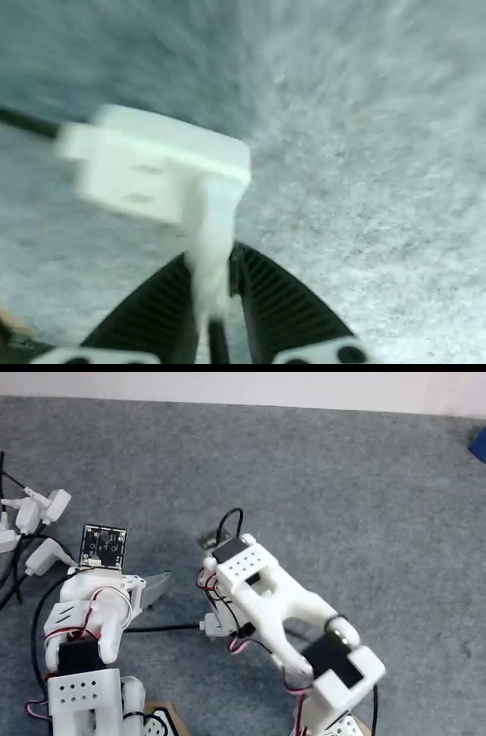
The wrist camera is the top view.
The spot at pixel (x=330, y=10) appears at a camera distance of 0.10 m.
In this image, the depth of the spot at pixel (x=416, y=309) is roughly 0.19 m.
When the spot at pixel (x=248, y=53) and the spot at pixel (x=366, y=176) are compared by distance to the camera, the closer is the spot at pixel (x=248, y=53).
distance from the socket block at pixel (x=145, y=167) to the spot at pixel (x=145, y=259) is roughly 0.07 m
